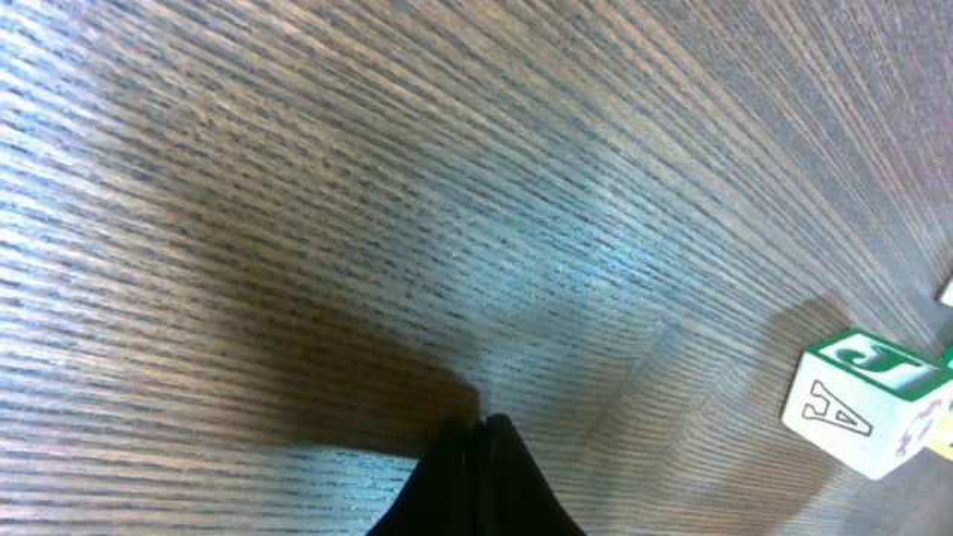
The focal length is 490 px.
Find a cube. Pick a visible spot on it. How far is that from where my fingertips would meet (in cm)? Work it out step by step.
Where the fingertips would meet: pixel (474, 440), depth ≈ 9.5 cm
Cube: pixel (865, 407), depth ≈ 14.2 cm
Ahead = object depth - fingertip depth = 14.2 - 9.5 = 4.7 cm
Right of the fingertips ≈ 11.6 cm
Down from the fingertips ≈ 0.7 cm
Straight-line distance = √(ahead² + right² + down²) = √(4.7² + 11.6² + 0.7²) = 12.5 cm
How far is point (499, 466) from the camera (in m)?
0.071
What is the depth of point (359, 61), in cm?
6.3
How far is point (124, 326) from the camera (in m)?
0.062
